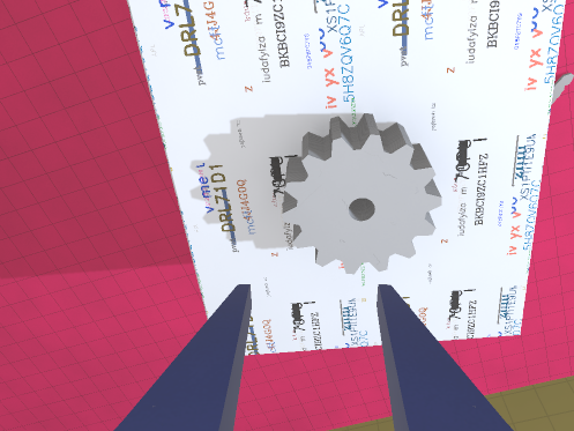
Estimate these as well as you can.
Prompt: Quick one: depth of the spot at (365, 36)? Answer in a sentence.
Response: I'd estimate 0.167 m.

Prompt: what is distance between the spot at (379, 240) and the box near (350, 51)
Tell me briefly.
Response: About 0.067 m apart.

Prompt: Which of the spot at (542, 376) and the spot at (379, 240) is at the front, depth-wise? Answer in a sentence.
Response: The spot at (379, 240) is closest.

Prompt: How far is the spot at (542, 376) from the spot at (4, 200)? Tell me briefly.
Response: About 0.387 m, straight-line.

